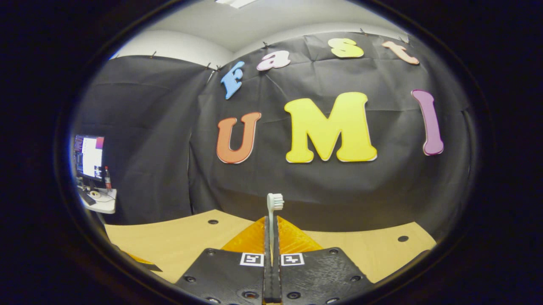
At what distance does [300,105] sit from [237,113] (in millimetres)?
409

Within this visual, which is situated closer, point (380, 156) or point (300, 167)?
point (380, 156)

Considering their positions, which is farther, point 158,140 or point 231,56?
point 231,56

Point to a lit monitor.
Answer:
[89,156]

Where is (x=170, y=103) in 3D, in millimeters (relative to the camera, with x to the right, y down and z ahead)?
(-865, -496, 812)

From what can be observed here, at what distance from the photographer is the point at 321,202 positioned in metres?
0.473

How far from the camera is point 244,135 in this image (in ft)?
2.346

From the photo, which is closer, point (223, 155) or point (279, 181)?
point (279, 181)

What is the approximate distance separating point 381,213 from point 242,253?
0.542m

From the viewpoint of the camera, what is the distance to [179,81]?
83.2cm

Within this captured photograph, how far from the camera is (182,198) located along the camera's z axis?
0.862 m

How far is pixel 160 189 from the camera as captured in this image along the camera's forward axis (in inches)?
28.59

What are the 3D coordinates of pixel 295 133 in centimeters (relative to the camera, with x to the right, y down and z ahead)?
(9.1, -10.9, 56.9)

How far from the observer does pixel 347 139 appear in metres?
0.447

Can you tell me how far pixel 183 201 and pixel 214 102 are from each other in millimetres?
943

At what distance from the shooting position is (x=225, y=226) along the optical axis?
546 mm

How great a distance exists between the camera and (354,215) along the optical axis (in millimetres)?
406

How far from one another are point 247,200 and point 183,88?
3.910 feet
